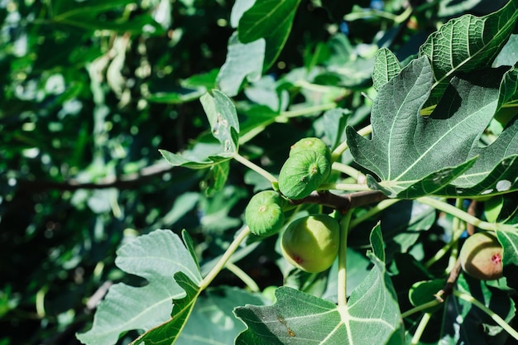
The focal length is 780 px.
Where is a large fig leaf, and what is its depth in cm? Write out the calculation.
Location: (435, 139)
Edges: (347, 127), (516, 152)
Size in the image = √((516 − 347)² + (152 − 127)²) = 171 px
True size ≈ 9.8 cm
Distance from the camera = focal length × true size ÷ size in the image = 780 × 9.8 ÷ 171 = 44.7 cm
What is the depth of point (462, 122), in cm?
44.8
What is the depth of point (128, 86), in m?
1.029
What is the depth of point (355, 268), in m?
0.601
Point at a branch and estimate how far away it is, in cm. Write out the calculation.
Location: (100, 184)
Edges: (19, 187), (171, 170)
Size in the image = √((171 − 19)² + (187 − 170)²) = 153 px
True size ≈ 18.9 cm
Distance from the camera = focal length × true size ÷ size in the image = 780 × 18.9 ÷ 153 = 96.4 cm
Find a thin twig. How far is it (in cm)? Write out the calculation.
Location: (342, 199)
Edges: (290, 201), (386, 197)
Size in the image = √((386 − 290)² + (201 − 197)²) = 96 px
True size ≈ 6.1 cm
Distance from the camera = focal length × true size ÷ size in the image = 780 × 6.1 ÷ 96 = 49.6 cm
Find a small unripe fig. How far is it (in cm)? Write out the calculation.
Location: (311, 242)
Edges: (288, 261), (337, 222)
Size in the image = √((337 − 288)² + (261 − 222)²) = 63 px
True size ≈ 3.8 cm
Distance from the camera = focal length × true size ÷ size in the image = 780 × 3.8 ÷ 63 = 47.0 cm
